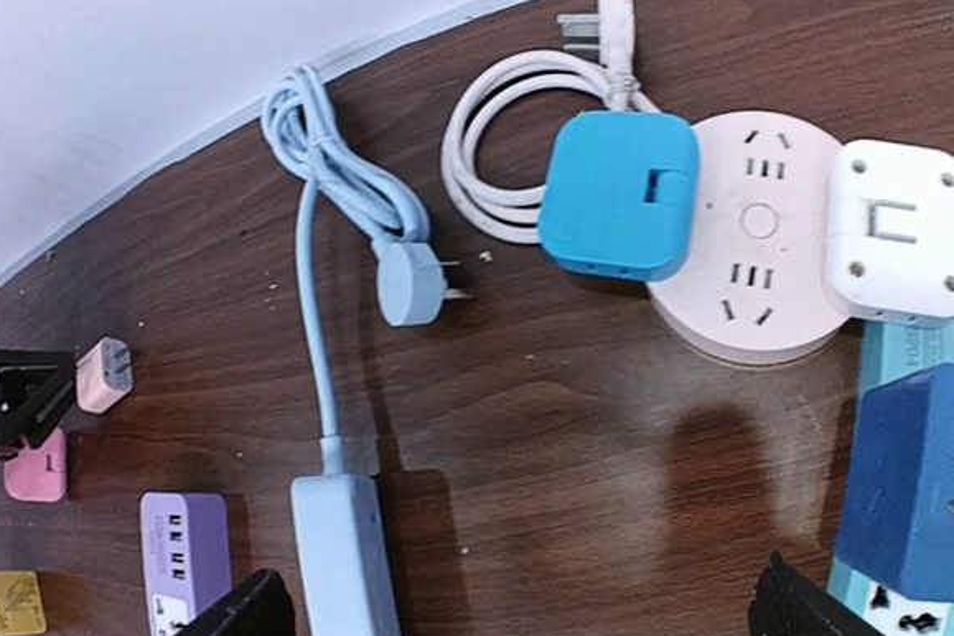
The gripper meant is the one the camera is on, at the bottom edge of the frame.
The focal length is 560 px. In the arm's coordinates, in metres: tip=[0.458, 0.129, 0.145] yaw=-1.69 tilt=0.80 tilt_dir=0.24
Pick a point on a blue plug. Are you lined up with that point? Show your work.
Blue plug: at (625, 167)
Spot straight below the gripper: (634, 541)
Gap right in the picture ≈ 0.015 m
Gap up in the picture ≈ 0.137 m
Picture right, in the arm's axes = (cos(yaw), sin(yaw)) = (cos(-1.69), sin(-1.69)) = (-0.119, -0.993)
Picture up, in the arm's axes = (-sin(yaw), cos(yaw)) = (0.993, -0.119)
Move = gap right × picture right + gap up × picture up = 0.015 × (-0.119, -0.993) + 0.137 × (0.993, -0.119) = (0.134, -0.031) m
New position = tip + move = (0.458, 0.129) + (0.134, -0.031) = (0.592, 0.098) m
Distance to move = √(0.134² + (-0.031)²) = 0.138 m
Lined up (within 0.02 m)? 0.138 ≥ 0.02, so no
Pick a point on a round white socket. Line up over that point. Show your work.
Round white socket: at (745, 299)
Spot straight below the gripper: (634, 541)
Gap right in the picture ≈ 0.051 m
Gap up in the picture ≈ 0.086 m
Picture right, in the arm's axes = (cos(yaw), sin(yaw)) = (cos(-1.69), sin(-1.69)) = (-0.119, -0.993)
Picture up, in the arm's axes = (-sin(yaw), cos(yaw)) = (0.993, -0.119)
Move = gap right × picture right + gap up × picture up = 0.051 × (-0.119, -0.993) + 0.086 × (0.993, -0.119) = (0.079, -0.061) m
New position = tip + move = (0.458, 0.129) + (0.079, -0.061) = (0.537, 0.068) m
Distance to move = √(0.079² + (-0.061)²) = 0.100 m
Already lined up (within 0.02 m)? 0.100 ≥ 0.02, so no
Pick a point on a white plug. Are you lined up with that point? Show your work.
White plug: at (903, 219)
Spot straight below the gripper: (634, 541)
Gap right in the picture ≈ 0.114 m
Gap up in the picture ≈ 0.101 m
Picture right, in the arm's axes = (cos(yaw), sin(yaw)) = (cos(-1.69), sin(-1.69)) = (-0.119, -0.993)
Picture up, in the arm's axes = (-sin(yaw), cos(yaw)) = (0.993, -0.119)
Move = gap right × picture right + gap up × picture up = 0.114 × (-0.119, -0.993) + 0.101 × (0.993, -0.119) = (0.087, -0.125) m
New position = tip + move = (0.458, 0.129) + (0.087, -0.125) = (0.545, 0.004) m
Distance to move = √(0.087² + (-0.125)²) = 0.152 m
Lined up (within 0.02 m)? 0.152 ≥ 0.02, so no
